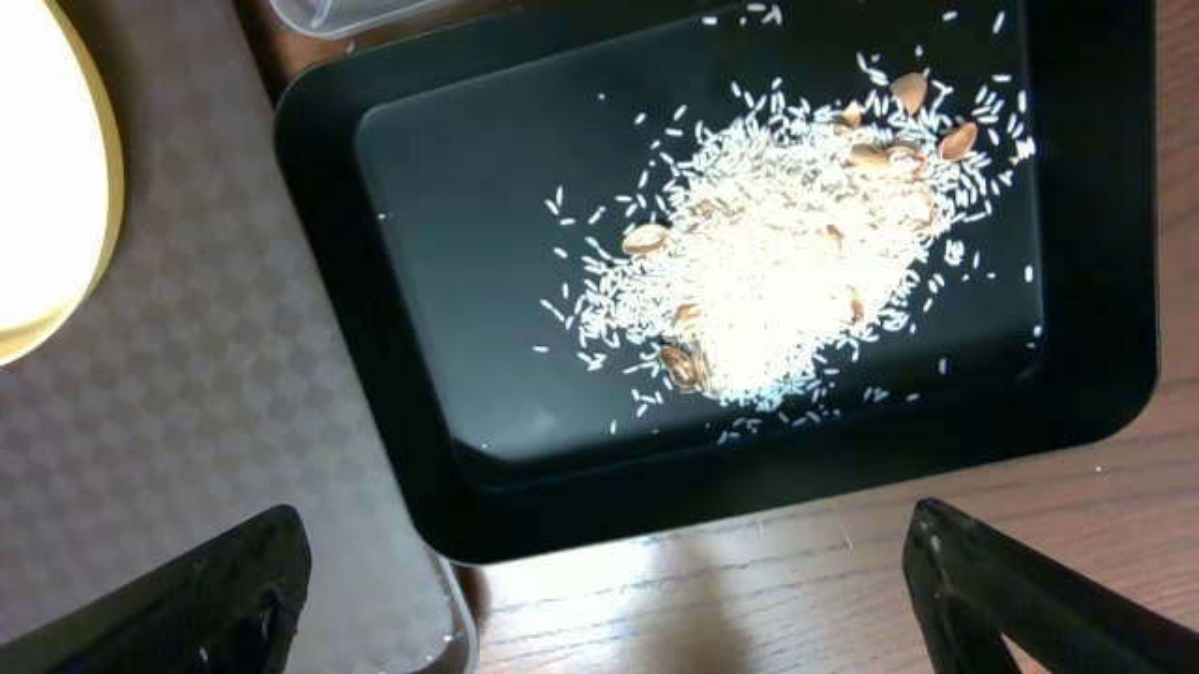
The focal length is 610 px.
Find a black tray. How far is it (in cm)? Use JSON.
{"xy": [435, 130], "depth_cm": 23.1}
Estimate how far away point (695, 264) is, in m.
0.236
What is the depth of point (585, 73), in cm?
22.4
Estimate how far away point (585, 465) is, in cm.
26.6
